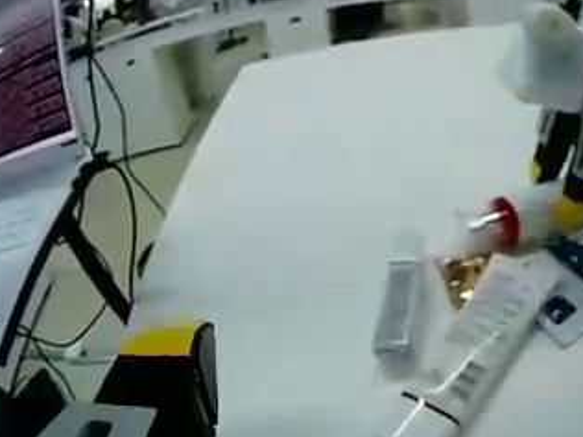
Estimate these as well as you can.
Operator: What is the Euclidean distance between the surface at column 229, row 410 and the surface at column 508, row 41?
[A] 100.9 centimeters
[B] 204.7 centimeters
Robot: [A]
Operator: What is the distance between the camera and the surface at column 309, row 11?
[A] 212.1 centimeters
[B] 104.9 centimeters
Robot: [A]
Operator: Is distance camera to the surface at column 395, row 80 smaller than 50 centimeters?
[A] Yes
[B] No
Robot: [B]
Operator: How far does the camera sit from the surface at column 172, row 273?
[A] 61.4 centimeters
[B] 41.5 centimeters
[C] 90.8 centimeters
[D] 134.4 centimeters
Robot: [B]
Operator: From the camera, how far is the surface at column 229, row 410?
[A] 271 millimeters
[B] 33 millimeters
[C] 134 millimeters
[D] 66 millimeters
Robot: [A]
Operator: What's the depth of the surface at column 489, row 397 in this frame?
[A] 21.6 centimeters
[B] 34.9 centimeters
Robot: [A]
